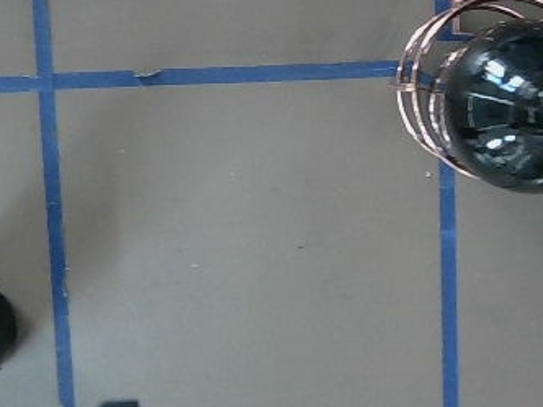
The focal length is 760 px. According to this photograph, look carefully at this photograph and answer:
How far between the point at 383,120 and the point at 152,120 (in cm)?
14.2

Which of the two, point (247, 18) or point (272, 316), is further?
point (272, 316)

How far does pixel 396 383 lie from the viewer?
0.490m

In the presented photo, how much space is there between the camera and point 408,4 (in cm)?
44.3

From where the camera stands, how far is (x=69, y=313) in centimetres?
49.5

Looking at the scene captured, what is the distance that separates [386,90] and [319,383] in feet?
0.625

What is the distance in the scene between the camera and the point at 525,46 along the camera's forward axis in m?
0.290

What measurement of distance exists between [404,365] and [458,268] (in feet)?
0.232

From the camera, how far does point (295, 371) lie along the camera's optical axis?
1.618 ft

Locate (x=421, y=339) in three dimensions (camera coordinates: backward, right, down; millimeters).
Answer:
(-483, 95, 85)

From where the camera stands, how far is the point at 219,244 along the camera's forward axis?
1.574ft

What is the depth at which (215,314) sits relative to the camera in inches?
19.25

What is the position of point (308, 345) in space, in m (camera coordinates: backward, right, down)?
(-0.489, 0.024, 0.089)

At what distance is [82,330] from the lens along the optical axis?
0.497 metres

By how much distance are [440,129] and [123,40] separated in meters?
0.226

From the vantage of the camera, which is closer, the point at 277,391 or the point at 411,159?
the point at 411,159

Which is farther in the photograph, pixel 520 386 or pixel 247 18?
pixel 520 386

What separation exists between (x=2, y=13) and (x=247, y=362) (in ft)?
0.865

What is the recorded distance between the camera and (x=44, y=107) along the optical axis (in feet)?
1.542

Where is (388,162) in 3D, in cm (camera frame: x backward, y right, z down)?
(-46.3, 7.2, -2.5)

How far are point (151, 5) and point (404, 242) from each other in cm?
21.3
